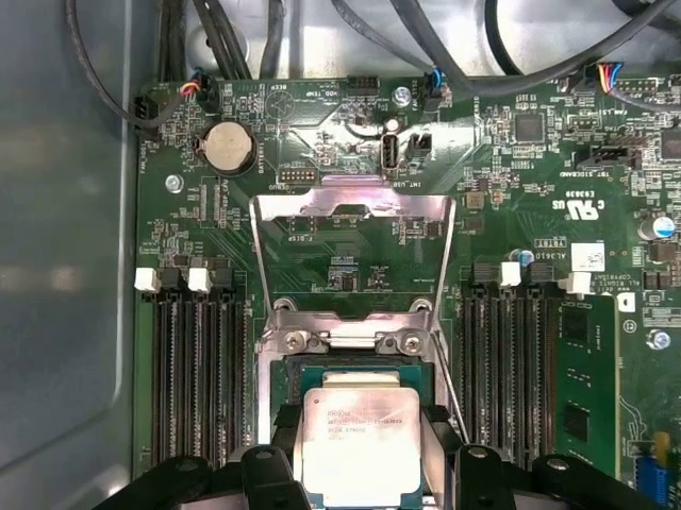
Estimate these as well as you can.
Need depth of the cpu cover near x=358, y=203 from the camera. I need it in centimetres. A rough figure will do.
17

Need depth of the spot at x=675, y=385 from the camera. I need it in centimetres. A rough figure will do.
16

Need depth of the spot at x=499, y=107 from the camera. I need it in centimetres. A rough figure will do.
17

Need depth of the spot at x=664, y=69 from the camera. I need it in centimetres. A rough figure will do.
18

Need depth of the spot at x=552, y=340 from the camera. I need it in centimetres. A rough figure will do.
16

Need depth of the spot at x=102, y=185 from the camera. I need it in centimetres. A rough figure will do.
16

